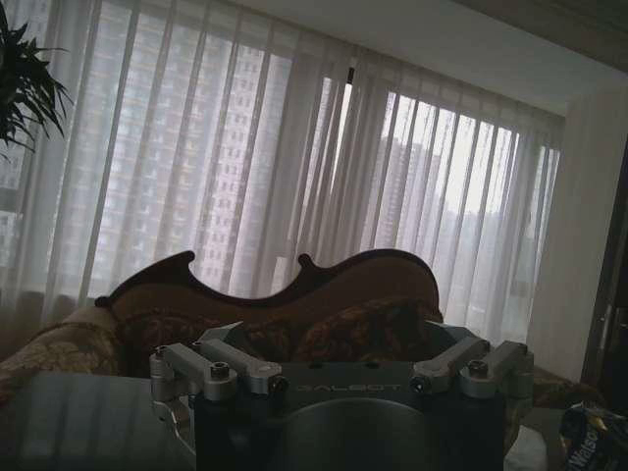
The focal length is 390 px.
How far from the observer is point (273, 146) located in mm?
2417

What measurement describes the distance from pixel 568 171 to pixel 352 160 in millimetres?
1332

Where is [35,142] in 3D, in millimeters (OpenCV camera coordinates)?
(-1498, -521, 2049)

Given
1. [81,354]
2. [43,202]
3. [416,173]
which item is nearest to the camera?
[81,354]

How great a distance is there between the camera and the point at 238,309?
1.781 meters

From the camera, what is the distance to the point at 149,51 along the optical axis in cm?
218.1

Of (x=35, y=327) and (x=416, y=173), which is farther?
(x=416, y=173)

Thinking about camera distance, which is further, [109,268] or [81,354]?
[109,268]

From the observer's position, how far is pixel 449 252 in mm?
2834

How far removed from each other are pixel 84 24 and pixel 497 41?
7.231ft

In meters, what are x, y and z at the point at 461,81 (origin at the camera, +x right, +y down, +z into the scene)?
(1.049, -1.145, 2.784)

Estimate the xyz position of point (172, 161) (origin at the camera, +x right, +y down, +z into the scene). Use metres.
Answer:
(-0.838, -0.460, 2.245)

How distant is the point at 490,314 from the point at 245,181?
2.078m

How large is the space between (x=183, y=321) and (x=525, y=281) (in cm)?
265.6

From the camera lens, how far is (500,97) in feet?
9.491

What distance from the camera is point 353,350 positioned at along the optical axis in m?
1.663

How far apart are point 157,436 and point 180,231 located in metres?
1.979

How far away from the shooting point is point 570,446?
56.2 cm

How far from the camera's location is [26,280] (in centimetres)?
209.2

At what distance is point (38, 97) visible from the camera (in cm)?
162.2

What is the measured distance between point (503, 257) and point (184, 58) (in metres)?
2.618

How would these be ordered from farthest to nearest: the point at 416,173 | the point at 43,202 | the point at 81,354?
the point at 416,173
the point at 43,202
the point at 81,354
